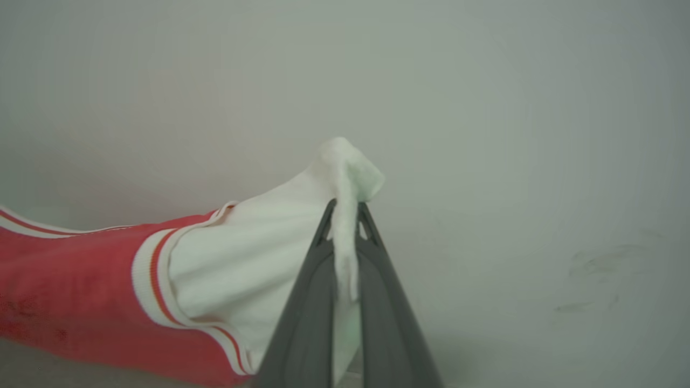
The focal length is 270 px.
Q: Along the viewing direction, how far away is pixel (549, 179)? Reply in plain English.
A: About 25.8 cm.
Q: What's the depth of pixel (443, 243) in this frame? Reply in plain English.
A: Roughly 30.8 cm.
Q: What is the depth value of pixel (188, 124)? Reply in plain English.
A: That's 24.2 cm.
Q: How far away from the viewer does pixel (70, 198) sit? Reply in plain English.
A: I'd say 29.3 cm.
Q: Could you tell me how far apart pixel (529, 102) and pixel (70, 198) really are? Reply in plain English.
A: Around 49.2 cm.
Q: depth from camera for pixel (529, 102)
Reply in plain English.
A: Estimated at 22.0 cm.
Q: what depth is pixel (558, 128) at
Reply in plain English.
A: Around 23.1 cm.
